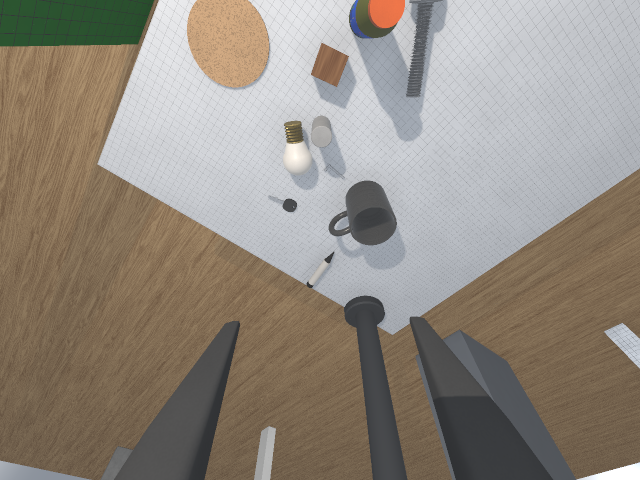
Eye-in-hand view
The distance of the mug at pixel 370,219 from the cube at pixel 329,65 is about 24.6 centimetres.
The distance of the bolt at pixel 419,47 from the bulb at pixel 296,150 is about 20.0 centimetres.
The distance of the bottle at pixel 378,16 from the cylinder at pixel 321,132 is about 14.6 centimetres.
